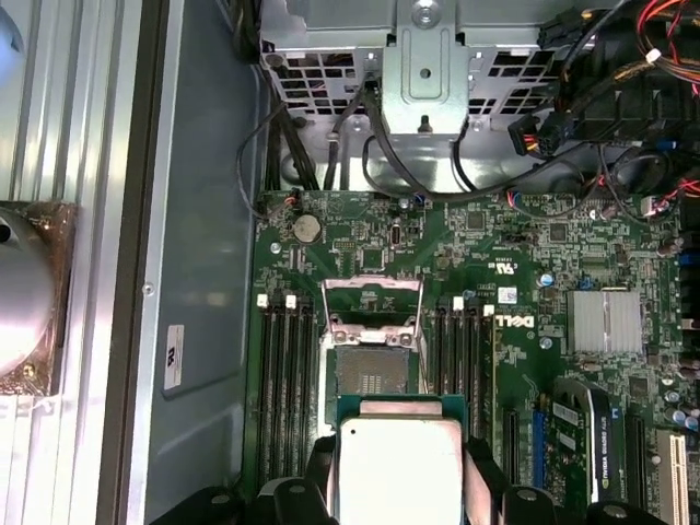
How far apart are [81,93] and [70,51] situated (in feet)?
0.136

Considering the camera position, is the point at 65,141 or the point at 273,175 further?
the point at 65,141

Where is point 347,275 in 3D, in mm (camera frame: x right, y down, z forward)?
(0, 3, 318)

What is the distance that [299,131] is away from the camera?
0.350 metres

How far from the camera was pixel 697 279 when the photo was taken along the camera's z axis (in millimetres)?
295

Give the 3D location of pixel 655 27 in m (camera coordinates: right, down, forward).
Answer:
(0.165, -0.130, 0.229)

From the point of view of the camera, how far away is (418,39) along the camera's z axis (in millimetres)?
247

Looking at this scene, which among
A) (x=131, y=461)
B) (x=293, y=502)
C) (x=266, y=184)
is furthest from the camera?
(x=266, y=184)

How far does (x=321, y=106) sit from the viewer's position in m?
0.326

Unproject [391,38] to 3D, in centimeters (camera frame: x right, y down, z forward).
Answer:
(2.5, -13.7, 25.3)

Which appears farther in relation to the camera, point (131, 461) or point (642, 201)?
point (642, 201)

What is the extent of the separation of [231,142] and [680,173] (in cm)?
30.1

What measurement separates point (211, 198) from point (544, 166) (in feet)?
0.722

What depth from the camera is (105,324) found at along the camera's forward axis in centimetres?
35.2

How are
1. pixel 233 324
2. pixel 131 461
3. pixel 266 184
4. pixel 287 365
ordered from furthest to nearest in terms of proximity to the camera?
pixel 266 184 > pixel 287 365 > pixel 233 324 > pixel 131 461

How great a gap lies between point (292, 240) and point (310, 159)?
0.071 metres

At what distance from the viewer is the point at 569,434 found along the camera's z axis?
249 millimetres

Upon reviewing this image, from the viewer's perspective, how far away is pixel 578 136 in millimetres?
263

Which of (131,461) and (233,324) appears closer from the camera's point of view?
(131,461)

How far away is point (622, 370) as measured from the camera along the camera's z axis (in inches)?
11.66

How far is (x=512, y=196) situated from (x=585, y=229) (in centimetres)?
6.2

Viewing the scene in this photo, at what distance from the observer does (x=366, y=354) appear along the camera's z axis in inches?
12.10

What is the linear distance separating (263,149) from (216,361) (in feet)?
0.562
